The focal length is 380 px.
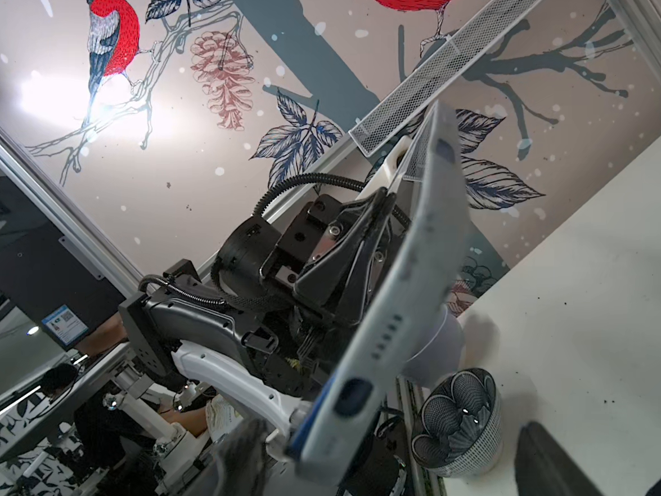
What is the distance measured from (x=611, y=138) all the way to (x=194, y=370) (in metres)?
0.797

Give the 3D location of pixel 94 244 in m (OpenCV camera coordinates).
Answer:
(-0.425, -0.010, 0.782)

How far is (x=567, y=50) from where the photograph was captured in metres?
0.637

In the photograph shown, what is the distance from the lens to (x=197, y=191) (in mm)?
769

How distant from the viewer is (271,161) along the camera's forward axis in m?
0.743

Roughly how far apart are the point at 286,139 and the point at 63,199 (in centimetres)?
42.6

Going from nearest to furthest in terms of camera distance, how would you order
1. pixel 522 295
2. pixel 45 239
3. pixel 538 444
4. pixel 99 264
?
pixel 538 444 < pixel 522 295 < pixel 99 264 < pixel 45 239

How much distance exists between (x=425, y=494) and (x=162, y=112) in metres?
0.718

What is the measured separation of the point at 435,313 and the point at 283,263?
0.204 meters

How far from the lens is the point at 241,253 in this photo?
0.323m

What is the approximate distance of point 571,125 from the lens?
66.1 centimetres

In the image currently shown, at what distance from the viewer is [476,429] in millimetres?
419

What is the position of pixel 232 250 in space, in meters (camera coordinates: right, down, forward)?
(-0.076, 0.001, 0.324)

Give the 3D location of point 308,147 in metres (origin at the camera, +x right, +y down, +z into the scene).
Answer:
(-0.037, -0.180, 0.731)

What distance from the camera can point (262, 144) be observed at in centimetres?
73.9

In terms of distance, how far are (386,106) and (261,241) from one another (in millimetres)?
424

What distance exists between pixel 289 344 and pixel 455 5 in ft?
2.096

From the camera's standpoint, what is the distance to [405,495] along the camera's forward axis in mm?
446

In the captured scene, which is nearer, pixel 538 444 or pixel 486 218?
pixel 538 444

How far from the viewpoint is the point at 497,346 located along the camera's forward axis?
1.718 feet

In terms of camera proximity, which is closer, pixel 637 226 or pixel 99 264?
pixel 637 226

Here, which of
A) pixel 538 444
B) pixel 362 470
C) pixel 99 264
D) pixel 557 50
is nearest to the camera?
pixel 538 444

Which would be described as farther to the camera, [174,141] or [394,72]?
[174,141]
